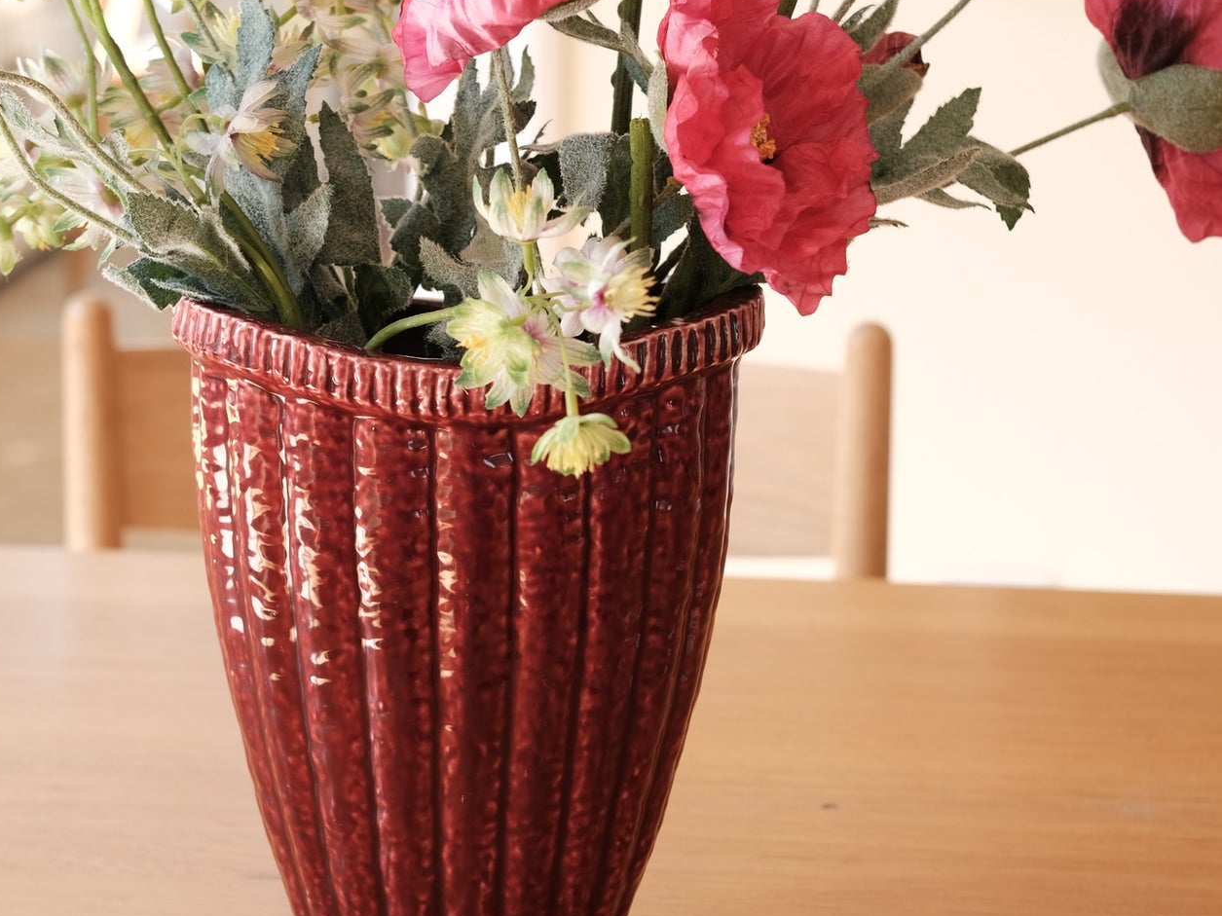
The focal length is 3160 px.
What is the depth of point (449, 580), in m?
1.088
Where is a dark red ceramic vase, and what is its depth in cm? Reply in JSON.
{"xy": [462, 653], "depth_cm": 109.6}
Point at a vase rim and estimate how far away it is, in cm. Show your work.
Position in the image: (442, 375)
Edge pixels: (198, 362), (759, 337)
Size in pixels = sqrt((759 - 198)^2 + (362 - 337)^2) = 562 px
Real size ≈ 19.1 cm
Distance = focal length * real size / size in pixels = 3160 * 19.1 / 562 = 107.4 cm
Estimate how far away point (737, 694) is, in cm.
154.0
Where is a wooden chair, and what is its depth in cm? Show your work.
Position in the image: (771, 458)
Edge pixels: (69, 432), (885, 463)
Size in pixels = sqrt((885 - 69)^2 + (463 - 432)^2) = 817 px
Real size ≈ 49.3 cm
Distance = focal length * real size / size in pixels = 3160 * 49.3 / 817 = 190.7 cm
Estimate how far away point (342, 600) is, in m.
1.097
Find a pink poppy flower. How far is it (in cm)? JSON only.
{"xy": [764, 128], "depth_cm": 97.8}
